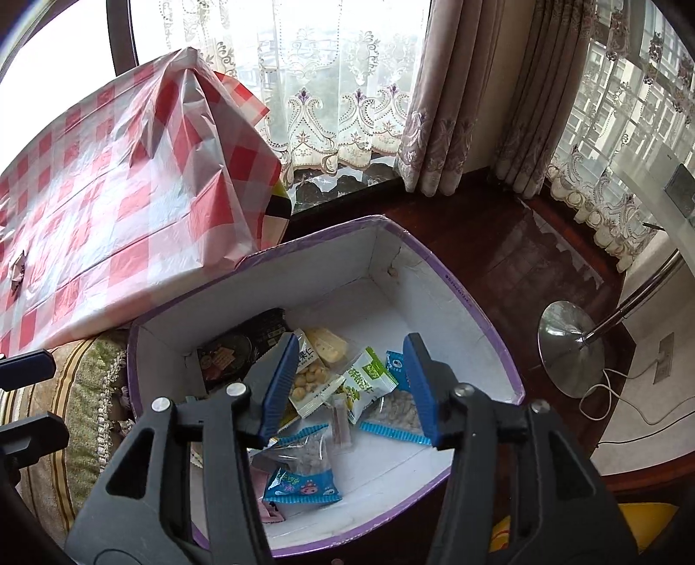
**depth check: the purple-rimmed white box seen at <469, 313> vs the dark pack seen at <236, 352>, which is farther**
the dark pack

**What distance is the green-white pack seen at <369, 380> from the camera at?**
approximately 26.5cm

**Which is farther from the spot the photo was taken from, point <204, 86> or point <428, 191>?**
point <428, 191>

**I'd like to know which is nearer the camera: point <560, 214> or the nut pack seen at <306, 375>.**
the nut pack seen at <306, 375>

